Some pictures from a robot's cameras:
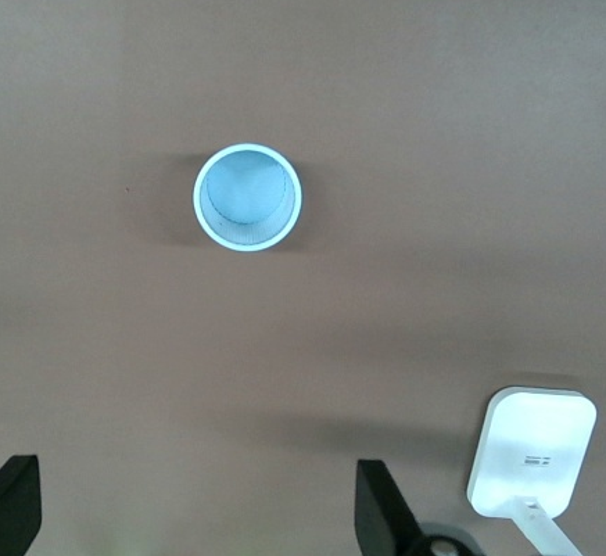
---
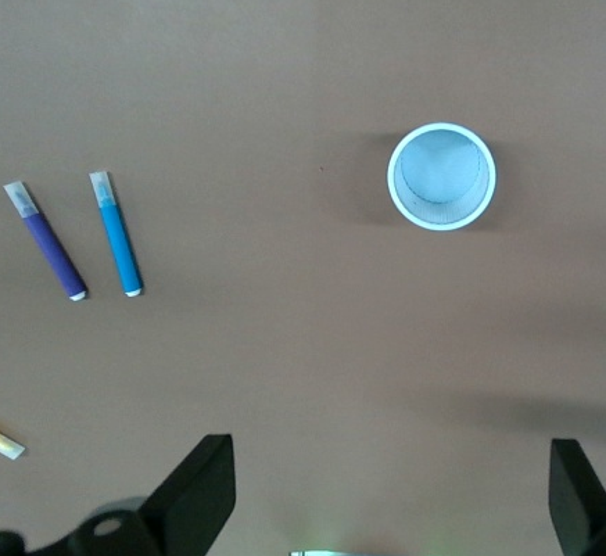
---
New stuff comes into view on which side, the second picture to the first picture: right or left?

right

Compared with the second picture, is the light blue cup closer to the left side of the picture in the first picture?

yes

